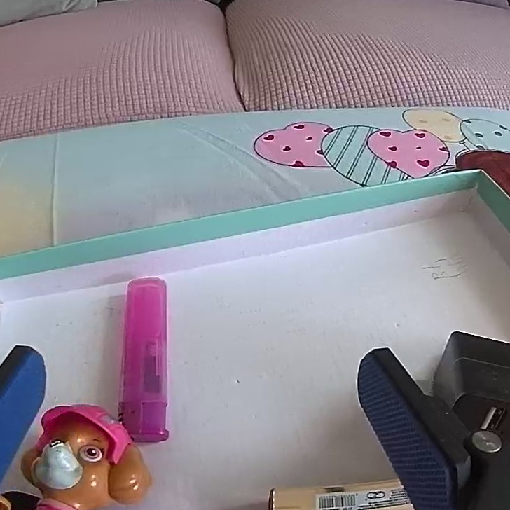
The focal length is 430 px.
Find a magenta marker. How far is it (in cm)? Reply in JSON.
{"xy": [145, 306], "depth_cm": 19.7}
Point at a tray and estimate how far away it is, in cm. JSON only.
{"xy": [281, 293], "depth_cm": 20.3}
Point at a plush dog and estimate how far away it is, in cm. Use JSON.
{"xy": [86, 464], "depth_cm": 12.1}
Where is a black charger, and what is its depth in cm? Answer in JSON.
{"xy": [491, 385], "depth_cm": 11.4}
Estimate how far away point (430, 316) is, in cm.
18.2
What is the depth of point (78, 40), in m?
0.552
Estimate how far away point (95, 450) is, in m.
0.127
